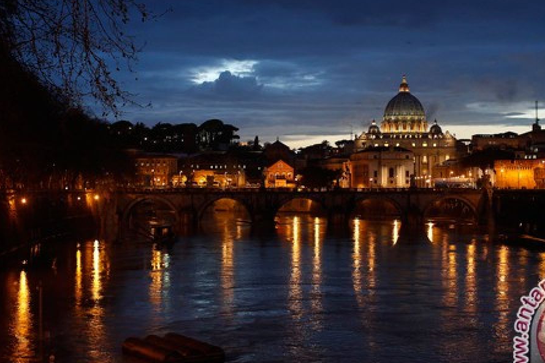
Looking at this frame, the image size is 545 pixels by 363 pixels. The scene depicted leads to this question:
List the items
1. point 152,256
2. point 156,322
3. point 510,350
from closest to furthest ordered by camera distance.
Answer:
1. point 510,350
2. point 156,322
3. point 152,256

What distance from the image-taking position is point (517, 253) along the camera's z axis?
74.8m

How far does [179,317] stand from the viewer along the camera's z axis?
135ft

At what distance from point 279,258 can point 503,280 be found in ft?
66.5

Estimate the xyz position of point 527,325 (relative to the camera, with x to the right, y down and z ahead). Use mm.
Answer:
(10383, 5890, 38767)

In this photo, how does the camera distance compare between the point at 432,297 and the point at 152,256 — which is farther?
the point at 152,256

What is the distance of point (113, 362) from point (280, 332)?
27.1 feet

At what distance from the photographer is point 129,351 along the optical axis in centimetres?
3205

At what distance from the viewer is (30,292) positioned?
4950cm

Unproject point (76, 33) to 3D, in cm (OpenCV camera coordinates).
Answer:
(-212, -161, 1031)

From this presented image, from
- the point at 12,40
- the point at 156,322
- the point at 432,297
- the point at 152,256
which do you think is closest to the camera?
the point at 12,40

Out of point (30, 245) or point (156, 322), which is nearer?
point (156, 322)

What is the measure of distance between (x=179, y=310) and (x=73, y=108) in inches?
1200

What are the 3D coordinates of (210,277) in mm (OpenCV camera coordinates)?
(-3694, 5744, 57087)

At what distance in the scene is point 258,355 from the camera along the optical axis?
3269 cm

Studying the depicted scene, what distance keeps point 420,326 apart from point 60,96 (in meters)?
27.5

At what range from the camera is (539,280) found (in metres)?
54.8

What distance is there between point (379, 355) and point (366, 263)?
33776 millimetres

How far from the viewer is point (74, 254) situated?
7296cm

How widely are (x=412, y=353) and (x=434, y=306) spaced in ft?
37.8

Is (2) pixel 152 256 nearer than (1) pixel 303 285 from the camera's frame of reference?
No

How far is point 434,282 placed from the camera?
5438 centimetres

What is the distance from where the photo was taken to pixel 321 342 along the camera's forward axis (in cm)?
3525
